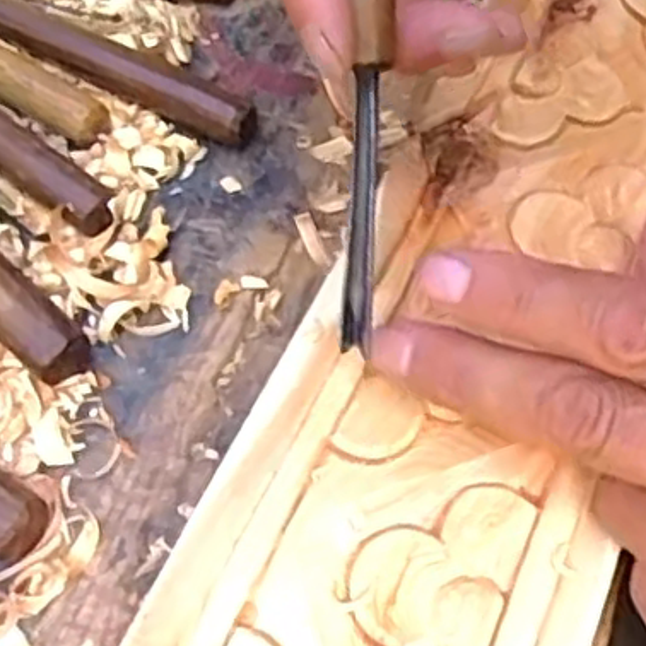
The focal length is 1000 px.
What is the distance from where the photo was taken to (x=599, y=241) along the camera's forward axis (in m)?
0.294

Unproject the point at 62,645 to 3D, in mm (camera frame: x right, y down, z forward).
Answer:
(-66, 80, 269)

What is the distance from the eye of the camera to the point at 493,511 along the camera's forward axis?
257 millimetres

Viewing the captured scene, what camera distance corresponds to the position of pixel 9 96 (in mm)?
340

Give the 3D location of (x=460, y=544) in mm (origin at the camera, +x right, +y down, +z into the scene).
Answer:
(34, 53, 253)

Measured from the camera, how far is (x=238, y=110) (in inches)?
12.90

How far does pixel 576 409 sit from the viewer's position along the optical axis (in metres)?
0.227

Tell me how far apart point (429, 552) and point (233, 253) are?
0.118 metres

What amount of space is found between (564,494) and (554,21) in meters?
0.165

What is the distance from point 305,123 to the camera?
1.130 feet

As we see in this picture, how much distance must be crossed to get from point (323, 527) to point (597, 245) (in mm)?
115

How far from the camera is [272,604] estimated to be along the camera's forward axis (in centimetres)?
24.7

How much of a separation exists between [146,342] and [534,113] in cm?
14.1

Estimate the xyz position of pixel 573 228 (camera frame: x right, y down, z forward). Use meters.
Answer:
(0.074, -0.029, 0.296)

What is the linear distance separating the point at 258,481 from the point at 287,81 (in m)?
0.158

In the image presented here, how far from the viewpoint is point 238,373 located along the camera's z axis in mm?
304

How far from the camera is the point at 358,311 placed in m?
0.248
